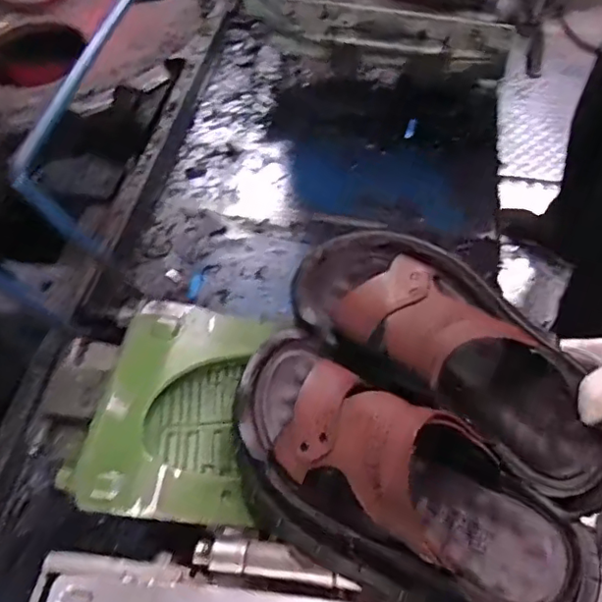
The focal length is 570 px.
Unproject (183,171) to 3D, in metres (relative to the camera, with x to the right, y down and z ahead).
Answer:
(-0.161, -0.187, 0.823)

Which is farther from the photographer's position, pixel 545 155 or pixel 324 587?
pixel 545 155

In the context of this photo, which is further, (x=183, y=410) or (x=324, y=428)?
(x=183, y=410)

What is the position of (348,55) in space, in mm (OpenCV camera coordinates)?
(64, -336, 740)

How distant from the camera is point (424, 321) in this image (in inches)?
16.38

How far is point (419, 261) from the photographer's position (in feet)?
1.59

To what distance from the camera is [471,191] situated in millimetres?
775

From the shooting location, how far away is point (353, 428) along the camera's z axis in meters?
0.42

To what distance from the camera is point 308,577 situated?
1.461ft

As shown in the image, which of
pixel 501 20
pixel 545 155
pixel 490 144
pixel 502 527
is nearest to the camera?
pixel 502 527

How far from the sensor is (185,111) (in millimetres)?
871

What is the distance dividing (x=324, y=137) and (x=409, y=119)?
0.433 ft

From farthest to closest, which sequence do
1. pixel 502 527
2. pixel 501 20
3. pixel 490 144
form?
pixel 490 144 > pixel 501 20 > pixel 502 527

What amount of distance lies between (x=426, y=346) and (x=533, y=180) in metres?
1.33

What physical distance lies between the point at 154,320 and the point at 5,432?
0.871 ft

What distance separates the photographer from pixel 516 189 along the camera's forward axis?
1.55 meters

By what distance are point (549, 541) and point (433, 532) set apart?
3.19 inches

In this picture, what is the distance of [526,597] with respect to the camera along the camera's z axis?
39.0 centimetres

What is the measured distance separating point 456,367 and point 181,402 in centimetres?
23.9

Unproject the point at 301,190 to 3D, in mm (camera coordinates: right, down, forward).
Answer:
(5, -159, 799)

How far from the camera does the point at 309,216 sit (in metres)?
0.78

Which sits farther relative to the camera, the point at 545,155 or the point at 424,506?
the point at 545,155

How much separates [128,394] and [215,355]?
0.240 ft
